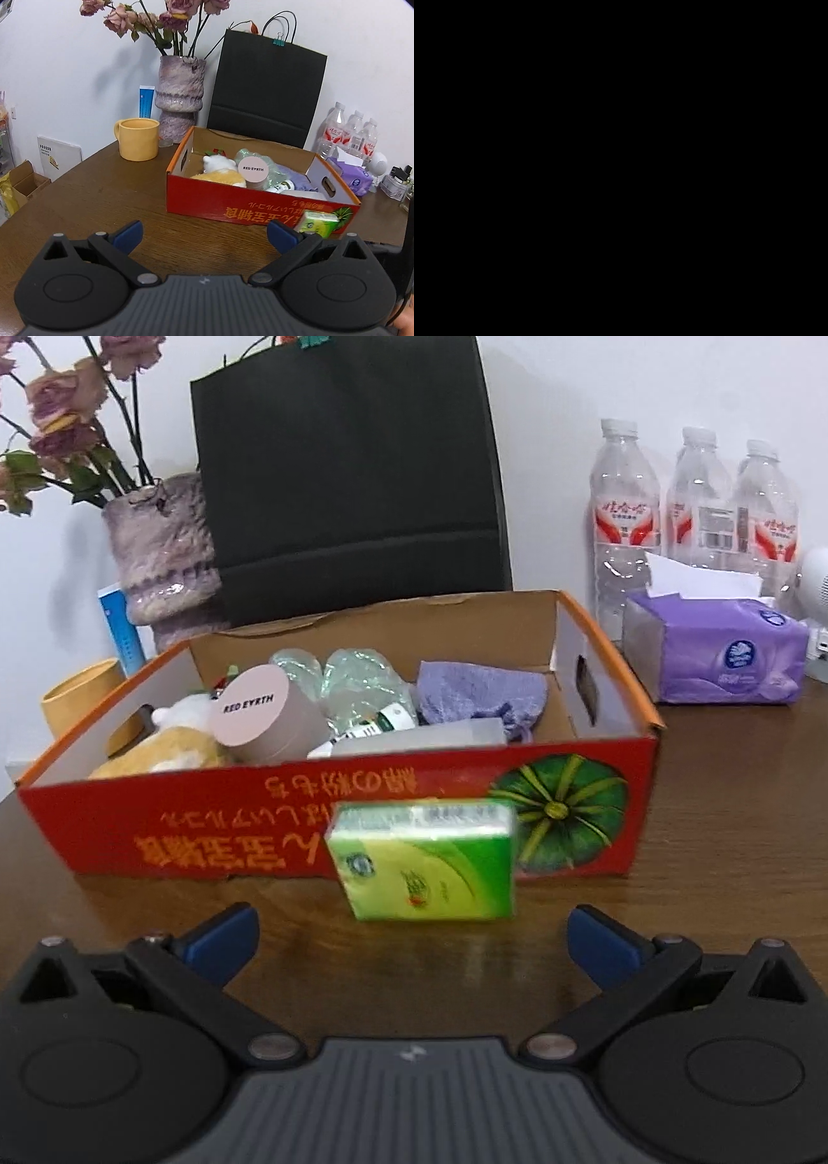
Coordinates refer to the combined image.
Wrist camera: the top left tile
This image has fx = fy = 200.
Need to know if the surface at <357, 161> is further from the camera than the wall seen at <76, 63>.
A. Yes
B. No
B
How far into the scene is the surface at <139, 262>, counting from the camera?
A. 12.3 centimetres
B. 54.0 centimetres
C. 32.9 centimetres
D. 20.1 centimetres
D
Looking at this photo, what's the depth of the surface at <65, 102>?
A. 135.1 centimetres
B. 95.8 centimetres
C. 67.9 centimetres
C
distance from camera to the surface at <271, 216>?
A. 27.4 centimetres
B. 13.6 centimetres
A
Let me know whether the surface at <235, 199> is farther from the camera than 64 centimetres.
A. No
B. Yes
A
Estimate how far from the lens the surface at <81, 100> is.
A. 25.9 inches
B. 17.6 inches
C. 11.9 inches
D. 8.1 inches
A
